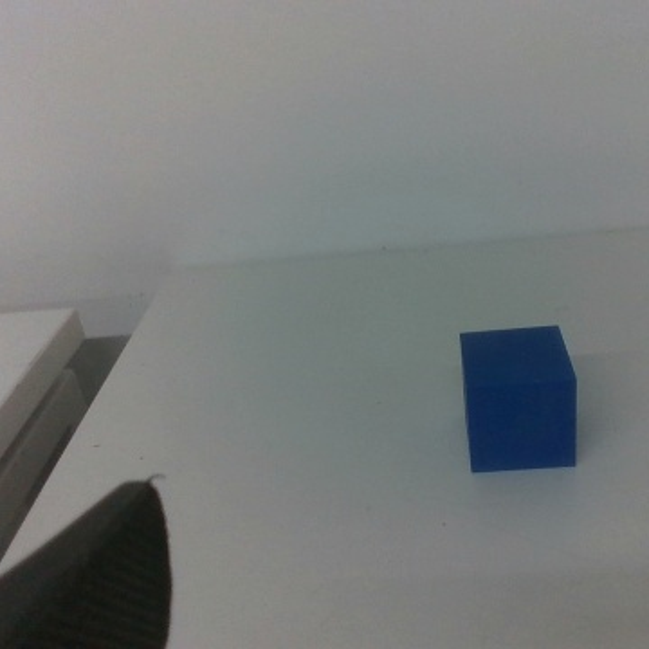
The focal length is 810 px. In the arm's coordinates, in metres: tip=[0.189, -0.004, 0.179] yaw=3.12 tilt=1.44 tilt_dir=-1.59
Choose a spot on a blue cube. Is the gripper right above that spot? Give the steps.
Blue cube: at (518, 397)
Where the gripper would land: below the picture
Gap right in the picture ≈ 0.045 m
Gap up in the picture ≈ 0.219 m
Picture right, in the arm's axes = (cos(yaw), sin(yaw)) = (cos(3.12), sin(3.12)) = (-1.000, 0.022)
Picture up, in the arm's axes = (-sin(yaw), cos(yaw)) = (-0.022, -1.000)
Move = gap right × picture right + gap up × picture up = 0.045 × (-1.000, 0.022) + 0.219 × (-0.022, -1.000) = (-0.050, -0.218) m
Target = tip + move = (0.189, -0.004) + (-0.050, -0.218) = (0.139, -0.222) m
Distance to move = √((-0.050)² + (-0.218)²) = 0.224 m
Lined up (within 0.02 m)? 0.224 ≥ 0.02, so no
